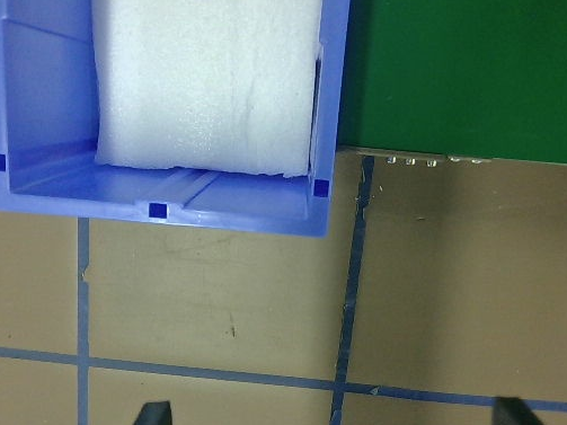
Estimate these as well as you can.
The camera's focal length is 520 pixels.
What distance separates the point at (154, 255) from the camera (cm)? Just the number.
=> 46.2
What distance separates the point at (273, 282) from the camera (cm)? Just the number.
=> 46.2
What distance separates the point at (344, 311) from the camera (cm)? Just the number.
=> 46.5
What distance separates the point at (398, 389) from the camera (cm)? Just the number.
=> 47.8
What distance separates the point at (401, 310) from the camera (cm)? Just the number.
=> 46.2
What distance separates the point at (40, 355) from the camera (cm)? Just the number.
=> 48.7
